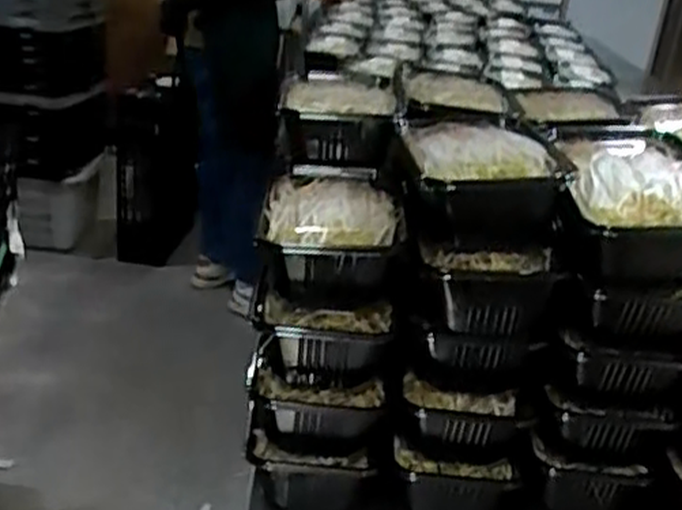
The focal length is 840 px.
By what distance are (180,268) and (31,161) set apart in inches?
24.39

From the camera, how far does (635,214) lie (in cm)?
61.7

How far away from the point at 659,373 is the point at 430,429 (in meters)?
0.19

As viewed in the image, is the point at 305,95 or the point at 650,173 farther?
the point at 305,95

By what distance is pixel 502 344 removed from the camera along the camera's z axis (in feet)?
2.21

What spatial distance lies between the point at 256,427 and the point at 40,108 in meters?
2.17

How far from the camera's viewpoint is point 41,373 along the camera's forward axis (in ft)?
7.47

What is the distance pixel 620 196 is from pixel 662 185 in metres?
0.04

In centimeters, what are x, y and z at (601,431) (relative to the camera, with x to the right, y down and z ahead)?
(22.0, 15.0, 71.0)

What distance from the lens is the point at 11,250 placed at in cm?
146.6

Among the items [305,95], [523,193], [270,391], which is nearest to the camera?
[523,193]

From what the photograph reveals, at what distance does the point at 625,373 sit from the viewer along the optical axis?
67.7 centimetres

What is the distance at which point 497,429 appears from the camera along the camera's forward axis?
69.0 cm

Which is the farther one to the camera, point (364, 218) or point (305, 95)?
point (305, 95)

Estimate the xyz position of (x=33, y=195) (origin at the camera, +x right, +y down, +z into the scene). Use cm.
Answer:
(-102.5, -20.0, 277.0)

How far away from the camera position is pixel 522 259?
64.0 centimetres

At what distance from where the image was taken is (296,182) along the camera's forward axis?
73.4 centimetres

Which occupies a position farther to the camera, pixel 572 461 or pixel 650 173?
pixel 572 461

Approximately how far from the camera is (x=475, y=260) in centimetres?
64.1

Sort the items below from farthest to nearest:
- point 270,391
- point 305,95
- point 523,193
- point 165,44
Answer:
point 165,44
point 305,95
point 270,391
point 523,193

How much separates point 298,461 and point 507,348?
0.20m

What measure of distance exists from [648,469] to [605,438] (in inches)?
2.15

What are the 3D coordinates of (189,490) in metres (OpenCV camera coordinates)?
(-0.339, 0.528, 1.867)
